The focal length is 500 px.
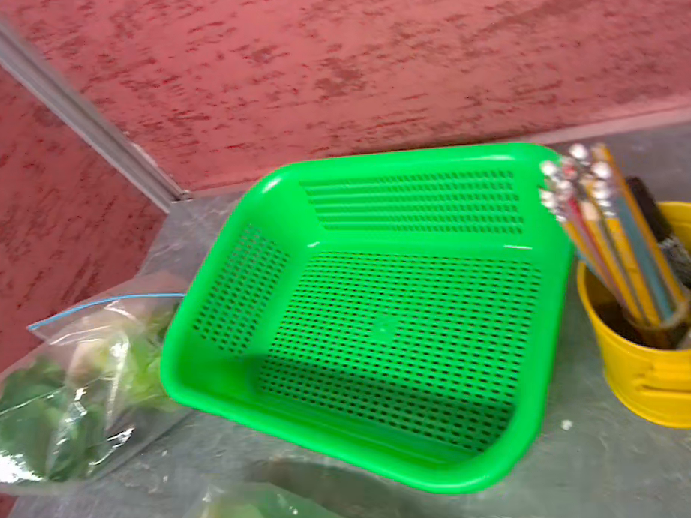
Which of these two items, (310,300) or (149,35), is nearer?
(310,300)

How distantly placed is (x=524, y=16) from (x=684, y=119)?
0.594 feet

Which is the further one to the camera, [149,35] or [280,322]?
[149,35]

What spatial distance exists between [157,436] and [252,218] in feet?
0.827

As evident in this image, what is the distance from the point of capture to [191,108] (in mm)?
724

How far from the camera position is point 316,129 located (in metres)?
0.680

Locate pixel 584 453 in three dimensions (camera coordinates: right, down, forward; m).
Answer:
(0.174, 0.132, 0.361)

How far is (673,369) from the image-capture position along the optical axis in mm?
271

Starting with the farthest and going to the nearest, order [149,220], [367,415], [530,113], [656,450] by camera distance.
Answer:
[149,220], [530,113], [367,415], [656,450]

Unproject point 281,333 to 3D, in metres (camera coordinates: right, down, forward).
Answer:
(-0.072, 0.080, 0.571)

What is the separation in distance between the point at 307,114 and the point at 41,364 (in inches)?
15.82

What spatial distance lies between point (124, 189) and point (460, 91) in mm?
584

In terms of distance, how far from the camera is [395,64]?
55.5 cm

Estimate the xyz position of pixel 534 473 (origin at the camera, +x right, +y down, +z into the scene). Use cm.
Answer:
(14.1, 15.0, 37.1)

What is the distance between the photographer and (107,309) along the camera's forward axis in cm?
50.3

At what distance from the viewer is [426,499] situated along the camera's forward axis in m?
0.400

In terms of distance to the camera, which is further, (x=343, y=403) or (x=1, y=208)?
(x=1, y=208)

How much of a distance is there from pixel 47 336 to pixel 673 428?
0.529 m

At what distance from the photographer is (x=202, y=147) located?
0.791 m

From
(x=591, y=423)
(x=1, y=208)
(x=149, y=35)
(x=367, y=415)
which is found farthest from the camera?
(x=1, y=208)

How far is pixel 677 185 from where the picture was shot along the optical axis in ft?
1.424

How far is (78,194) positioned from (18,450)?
16.89 inches

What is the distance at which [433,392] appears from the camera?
1.444ft
